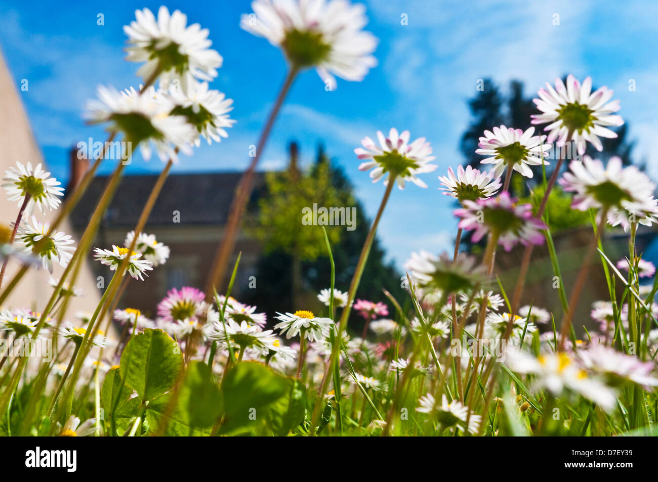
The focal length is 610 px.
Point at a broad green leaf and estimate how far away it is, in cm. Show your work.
Pixel: (151, 363)
Edges: (144, 400), (157, 330)
Size in pixels = sqrt((157 - 144)^2 + (400 - 330)^2) = 71 px
Physical size ≈ 2.1 cm
Depth = focal length * physical size / size in pixels = 610 * 2.1 / 71 = 18.0 cm
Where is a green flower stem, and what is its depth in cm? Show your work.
Pixel: (348, 306)
Edges: (309, 433), (392, 172)
Size in pixels = sqrt((392 - 309)^2 + (433 - 172)^2) = 274 px
Physical size ≈ 7.8 cm
Depth = focal length * physical size / size in pixels = 610 * 7.8 / 274 = 17.4 cm
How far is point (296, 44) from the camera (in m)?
0.169
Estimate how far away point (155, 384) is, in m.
0.184
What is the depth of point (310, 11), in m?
0.168
